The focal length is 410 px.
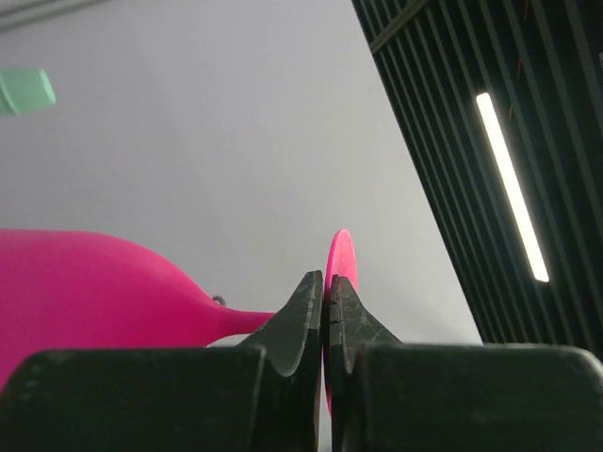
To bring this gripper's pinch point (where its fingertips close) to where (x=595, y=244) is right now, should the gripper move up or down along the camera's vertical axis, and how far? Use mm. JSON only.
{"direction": "down", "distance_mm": 75}

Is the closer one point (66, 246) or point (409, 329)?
point (66, 246)

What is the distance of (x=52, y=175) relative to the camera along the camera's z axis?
2.471 feet

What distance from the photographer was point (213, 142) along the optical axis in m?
0.81

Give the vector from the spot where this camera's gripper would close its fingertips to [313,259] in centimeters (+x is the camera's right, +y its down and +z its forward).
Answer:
(1.9, 5.2, 71.2)

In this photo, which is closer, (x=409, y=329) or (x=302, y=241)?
(x=302, y=241)

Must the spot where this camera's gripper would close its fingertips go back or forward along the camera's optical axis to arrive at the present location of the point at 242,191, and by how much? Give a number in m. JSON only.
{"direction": "forward", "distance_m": 0.673}

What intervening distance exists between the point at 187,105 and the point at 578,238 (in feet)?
6.58

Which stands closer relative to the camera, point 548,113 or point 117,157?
point 117,157

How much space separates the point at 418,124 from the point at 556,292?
150.0 centimetres

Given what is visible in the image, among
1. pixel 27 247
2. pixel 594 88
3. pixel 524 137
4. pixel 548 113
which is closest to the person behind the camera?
pixel 27 247

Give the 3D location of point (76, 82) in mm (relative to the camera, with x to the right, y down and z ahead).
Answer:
(-399, -256, 750)

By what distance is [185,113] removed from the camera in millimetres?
790

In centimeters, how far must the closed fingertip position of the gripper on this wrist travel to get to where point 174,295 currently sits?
6.2

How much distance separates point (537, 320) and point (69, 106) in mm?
2948

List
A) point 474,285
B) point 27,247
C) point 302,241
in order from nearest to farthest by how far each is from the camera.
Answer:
1. point 27,247
2. point 302,241
3. point 474,285

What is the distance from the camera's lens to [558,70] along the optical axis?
166.1 cm

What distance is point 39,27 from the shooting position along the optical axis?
28.88 inches

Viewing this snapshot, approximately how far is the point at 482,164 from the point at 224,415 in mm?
2752

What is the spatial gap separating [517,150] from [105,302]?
2.47 metres

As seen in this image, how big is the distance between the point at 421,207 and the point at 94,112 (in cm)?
68.1

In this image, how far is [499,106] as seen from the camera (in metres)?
2.17

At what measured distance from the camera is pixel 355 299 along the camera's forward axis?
109 millimetres

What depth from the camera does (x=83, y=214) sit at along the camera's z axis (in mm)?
767

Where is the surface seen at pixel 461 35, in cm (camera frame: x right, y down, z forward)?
(89.2, -106.6, 220.1)

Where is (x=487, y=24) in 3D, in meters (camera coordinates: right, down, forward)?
(0.925, -1.005, 1.947)

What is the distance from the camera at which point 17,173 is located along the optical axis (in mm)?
742
